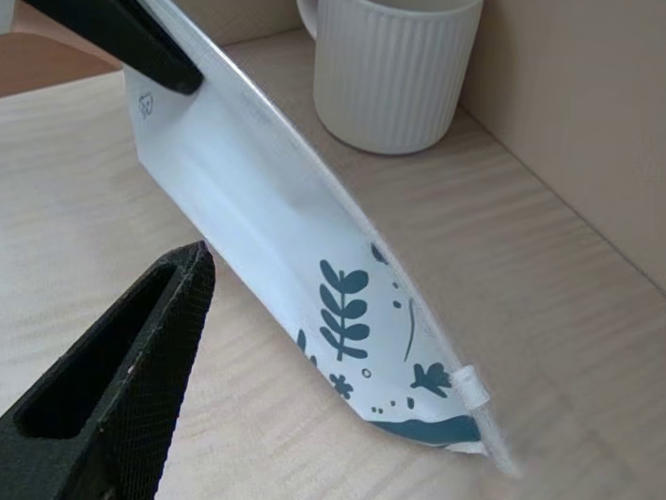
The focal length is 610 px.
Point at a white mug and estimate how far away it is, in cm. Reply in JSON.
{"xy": [397, 104], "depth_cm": 33.5}
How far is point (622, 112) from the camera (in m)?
0.304
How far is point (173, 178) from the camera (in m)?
0.252
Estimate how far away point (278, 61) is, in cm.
41.3
